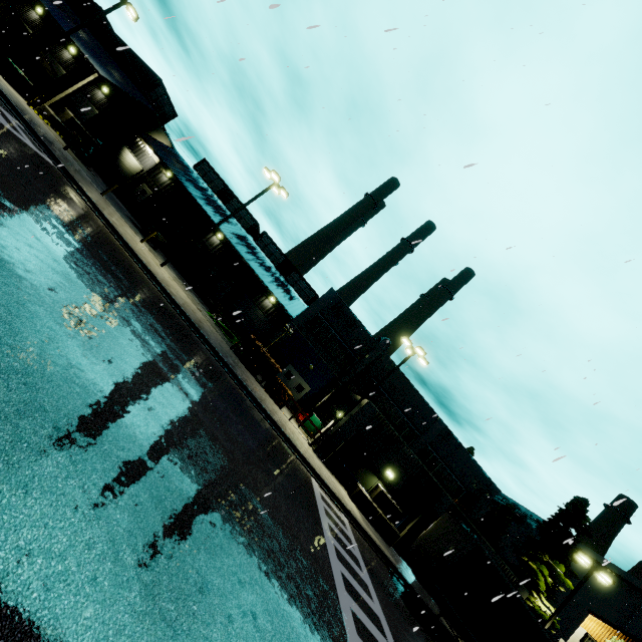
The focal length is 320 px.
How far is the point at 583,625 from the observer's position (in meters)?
21.7

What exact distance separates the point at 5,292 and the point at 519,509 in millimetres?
63681

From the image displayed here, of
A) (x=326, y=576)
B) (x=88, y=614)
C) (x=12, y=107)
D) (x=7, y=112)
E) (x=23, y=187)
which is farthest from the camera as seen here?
(x=12, y=107)

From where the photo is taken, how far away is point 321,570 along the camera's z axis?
27.7 feet

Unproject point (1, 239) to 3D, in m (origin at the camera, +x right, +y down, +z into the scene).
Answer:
(-6.32, -1.62, 6.35)

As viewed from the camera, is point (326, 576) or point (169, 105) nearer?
point (326, 576)

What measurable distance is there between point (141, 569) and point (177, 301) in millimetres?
14763

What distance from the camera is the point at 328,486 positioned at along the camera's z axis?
656 inches

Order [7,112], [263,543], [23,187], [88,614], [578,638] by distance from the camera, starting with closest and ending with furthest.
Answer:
[88,614], [263,543], [23,187], [7,112], [578,638]

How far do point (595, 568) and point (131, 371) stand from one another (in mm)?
32484

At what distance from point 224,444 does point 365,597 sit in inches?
263

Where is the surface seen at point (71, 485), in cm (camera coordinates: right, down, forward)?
(-288, 190, 371)

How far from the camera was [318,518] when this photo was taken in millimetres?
11781

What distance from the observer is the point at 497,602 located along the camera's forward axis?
14.0 metres

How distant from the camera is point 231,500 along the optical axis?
6867 mm

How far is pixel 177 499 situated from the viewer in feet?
17.2

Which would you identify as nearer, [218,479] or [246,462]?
[218,479]

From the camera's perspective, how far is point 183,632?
11.8 ft

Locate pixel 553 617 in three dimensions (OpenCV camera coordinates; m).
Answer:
(15.85, 20.23, 21.91)

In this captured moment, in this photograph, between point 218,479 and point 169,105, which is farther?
point 169,105

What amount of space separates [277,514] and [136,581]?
5.58 meters

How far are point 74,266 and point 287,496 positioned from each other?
927cm

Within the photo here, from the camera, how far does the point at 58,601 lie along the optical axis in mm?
2770
